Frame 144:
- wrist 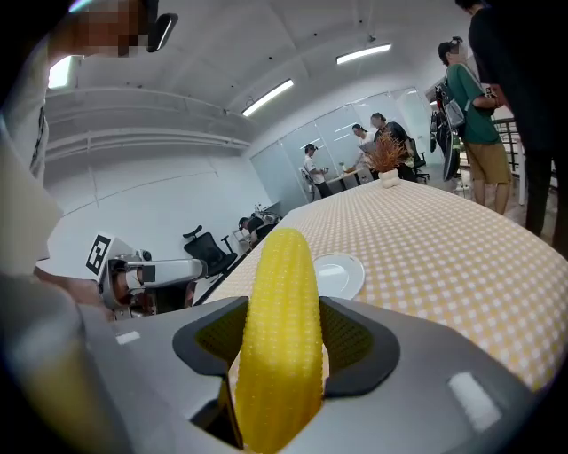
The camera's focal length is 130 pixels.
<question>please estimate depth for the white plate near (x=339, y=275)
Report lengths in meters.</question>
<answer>0.23</answer>
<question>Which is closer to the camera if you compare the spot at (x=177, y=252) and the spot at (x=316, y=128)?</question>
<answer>spot at (x=177, y=252)</answer>
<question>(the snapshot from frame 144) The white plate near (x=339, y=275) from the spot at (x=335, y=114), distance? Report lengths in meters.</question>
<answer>3.93</answer>
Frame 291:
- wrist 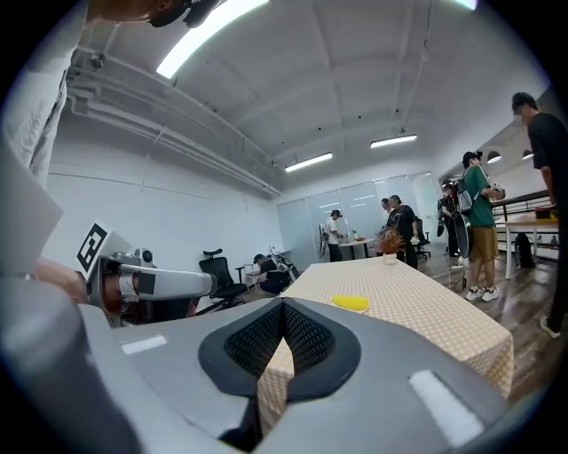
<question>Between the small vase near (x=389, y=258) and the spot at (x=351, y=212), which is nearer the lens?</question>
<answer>small vase near (x=389, y=258)</answer>
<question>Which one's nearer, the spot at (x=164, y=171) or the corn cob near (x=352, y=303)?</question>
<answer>corn cob near (x=352, y=303)</answer>
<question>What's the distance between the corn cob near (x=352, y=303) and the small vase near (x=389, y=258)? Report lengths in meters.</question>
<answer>0.59</answer>
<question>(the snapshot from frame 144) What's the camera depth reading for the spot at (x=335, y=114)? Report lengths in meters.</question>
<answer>2.60</answer>
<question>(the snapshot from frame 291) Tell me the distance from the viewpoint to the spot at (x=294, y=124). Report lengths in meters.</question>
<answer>2.73</answer>
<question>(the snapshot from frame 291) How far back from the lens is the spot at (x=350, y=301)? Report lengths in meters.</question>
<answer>0.49</answer>
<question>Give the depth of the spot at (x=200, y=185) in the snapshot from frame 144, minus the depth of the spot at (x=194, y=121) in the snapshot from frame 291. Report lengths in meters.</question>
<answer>0.68</answer>
